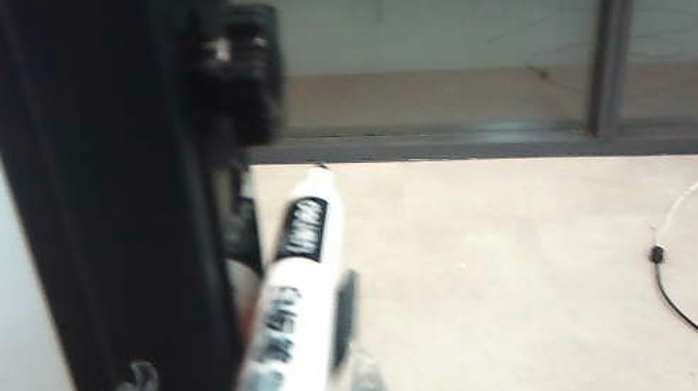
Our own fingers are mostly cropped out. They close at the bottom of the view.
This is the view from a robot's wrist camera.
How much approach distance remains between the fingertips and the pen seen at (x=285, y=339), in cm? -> Roughly 1.1 cm.
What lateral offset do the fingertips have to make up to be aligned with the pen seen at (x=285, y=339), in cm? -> It's 0.4 cm right.
